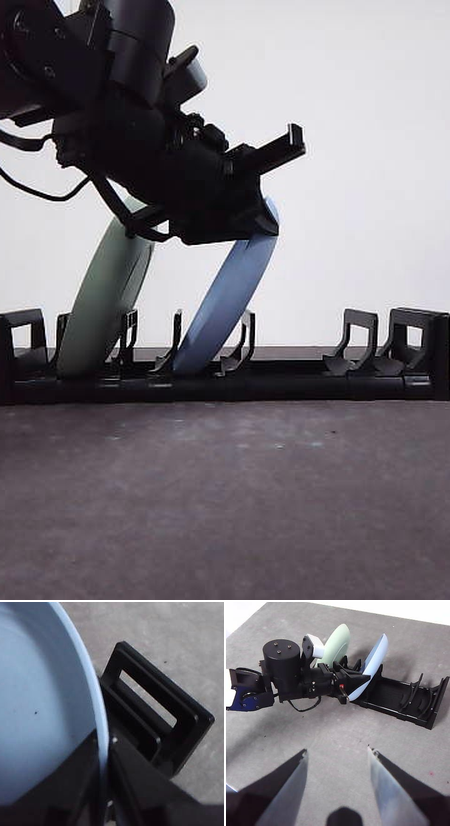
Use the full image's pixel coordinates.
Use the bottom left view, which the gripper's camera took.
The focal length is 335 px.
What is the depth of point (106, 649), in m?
0.456
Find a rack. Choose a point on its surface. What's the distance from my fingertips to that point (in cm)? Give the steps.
Where the fingertips would meet: pixel (104, 741), depth ≈ 13.3 cm
Rack: pixel (162, 718), depth ≈ 31.3 cm
Forward = object depth − fingertip depth = 31.3 − 13.3 = 18.0 cm
Right of the fingertips ≈ 5.4 cm
Down from the fingertips ≈ 1.5 cm
Total distance = √(forward² + right² + down²) = √(18.0² + 5.4² + 1.5²) = 18.9 cm
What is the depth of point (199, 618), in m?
0.614
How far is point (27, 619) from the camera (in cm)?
15.5
